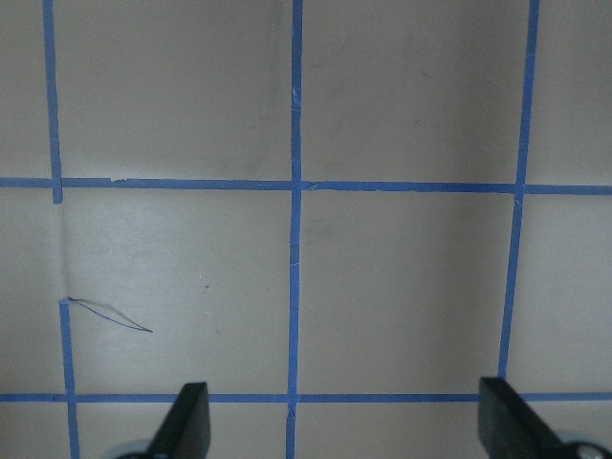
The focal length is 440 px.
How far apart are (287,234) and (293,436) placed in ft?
0.773

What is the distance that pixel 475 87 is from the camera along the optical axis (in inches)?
17.86

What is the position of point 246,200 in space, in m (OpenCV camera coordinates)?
(-0.064, -0.031, 0.464)

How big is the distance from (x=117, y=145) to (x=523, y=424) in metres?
0.440

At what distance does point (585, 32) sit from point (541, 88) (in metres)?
0.069

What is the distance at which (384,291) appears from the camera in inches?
19.12

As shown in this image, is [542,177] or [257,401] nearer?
[542,177]

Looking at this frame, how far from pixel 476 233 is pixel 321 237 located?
167 millimetres

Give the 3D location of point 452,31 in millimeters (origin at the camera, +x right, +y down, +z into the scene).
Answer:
(145, -198, 444)

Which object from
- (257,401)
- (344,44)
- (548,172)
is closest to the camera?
(344,44)

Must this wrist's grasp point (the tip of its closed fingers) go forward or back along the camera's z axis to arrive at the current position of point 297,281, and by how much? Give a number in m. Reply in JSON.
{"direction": "forward", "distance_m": 0.321}

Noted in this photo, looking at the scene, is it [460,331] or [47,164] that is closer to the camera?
[47,164]

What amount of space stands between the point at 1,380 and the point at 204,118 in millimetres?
366

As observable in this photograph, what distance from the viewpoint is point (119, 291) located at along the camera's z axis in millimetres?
475

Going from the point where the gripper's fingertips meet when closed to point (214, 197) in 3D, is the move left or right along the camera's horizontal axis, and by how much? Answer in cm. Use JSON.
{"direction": "left", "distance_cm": 10.9}

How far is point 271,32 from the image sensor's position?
1.437 ft

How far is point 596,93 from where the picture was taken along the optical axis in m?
0.459

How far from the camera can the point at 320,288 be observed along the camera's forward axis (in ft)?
1.584

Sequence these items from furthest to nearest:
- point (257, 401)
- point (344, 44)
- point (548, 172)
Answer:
point (257, 401)
point (548, 172)
point (344, 44)

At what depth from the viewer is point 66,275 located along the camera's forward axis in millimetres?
471

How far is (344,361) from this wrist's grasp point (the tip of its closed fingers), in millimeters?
351

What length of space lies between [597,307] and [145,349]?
505 millimetres

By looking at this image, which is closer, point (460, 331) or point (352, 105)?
point (352, 105)

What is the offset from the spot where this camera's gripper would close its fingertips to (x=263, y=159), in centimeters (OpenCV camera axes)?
(-5.8, -13.0, 29.8)

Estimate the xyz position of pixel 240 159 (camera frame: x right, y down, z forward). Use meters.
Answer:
(-0.069, -0.072, 0.457)

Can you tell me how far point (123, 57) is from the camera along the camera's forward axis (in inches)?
17.21

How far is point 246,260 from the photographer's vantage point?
475 millimetres
